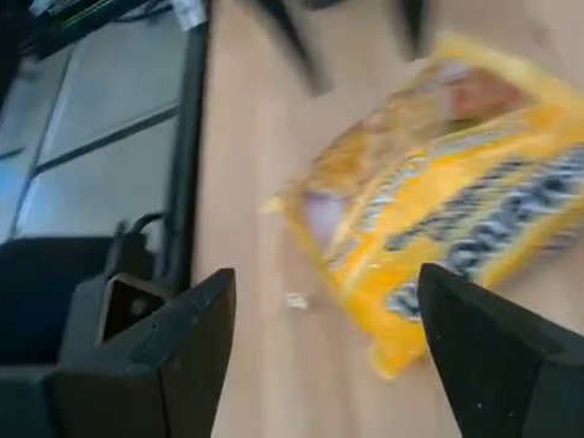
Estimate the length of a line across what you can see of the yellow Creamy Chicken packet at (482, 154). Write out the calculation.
Real span ~ 14.3 cm
Edge pixels: (327, 279), (568, 86)
Span in the image = sqrt((568 - 327)**2 + (279 - 86)**2) = 309 px
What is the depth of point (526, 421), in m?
0.063
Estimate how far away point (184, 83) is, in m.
0.358
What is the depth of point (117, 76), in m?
2.089
